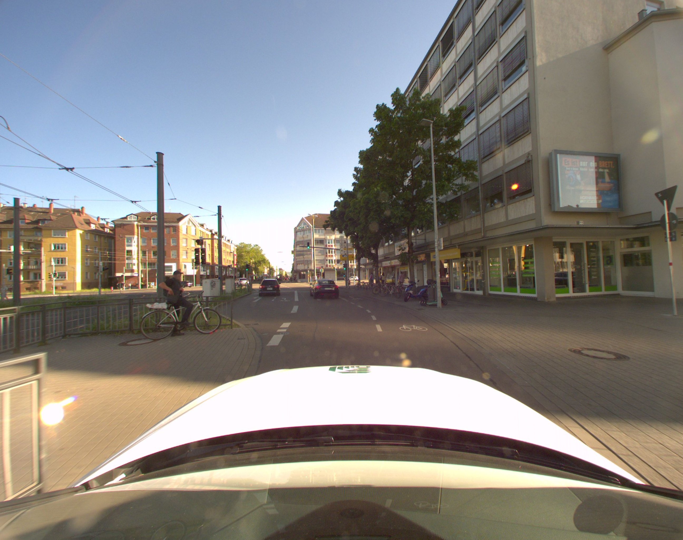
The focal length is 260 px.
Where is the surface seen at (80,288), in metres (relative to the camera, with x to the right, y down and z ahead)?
(-63.95, 4.61, 61.40)

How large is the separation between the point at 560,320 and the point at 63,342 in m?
13.7

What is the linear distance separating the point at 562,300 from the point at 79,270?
89.3 metres

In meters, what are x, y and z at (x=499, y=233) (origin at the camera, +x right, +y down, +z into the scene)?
(8.79, -1.97, 14.62)

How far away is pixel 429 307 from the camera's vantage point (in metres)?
12.0

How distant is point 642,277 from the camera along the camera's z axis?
39.4ft

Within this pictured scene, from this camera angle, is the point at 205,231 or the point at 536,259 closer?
the point at 536,259

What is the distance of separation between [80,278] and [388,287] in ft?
261

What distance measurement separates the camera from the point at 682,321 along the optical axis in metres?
7.24

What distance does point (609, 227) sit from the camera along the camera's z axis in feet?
34.6

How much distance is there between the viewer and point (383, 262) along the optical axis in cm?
2891

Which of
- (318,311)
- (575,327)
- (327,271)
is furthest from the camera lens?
(327,271)

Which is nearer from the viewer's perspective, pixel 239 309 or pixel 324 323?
pixel 324 323

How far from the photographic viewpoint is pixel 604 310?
9215 millimetres

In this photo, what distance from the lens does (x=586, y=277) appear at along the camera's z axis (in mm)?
14213

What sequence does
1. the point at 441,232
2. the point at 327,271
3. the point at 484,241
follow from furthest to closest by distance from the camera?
the point at 327,271, the point at 441,232, the point at 484,241

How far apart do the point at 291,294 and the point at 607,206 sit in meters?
21.0

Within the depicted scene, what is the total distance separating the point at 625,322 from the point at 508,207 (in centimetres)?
818

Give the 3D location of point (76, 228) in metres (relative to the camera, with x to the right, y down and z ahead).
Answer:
(-63.87, -9.20, 60.45)

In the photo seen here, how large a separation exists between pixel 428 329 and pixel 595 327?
435cm

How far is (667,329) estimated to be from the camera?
21.1 feet

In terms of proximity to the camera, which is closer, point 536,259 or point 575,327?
point 575,327

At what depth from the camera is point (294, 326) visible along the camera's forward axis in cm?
787
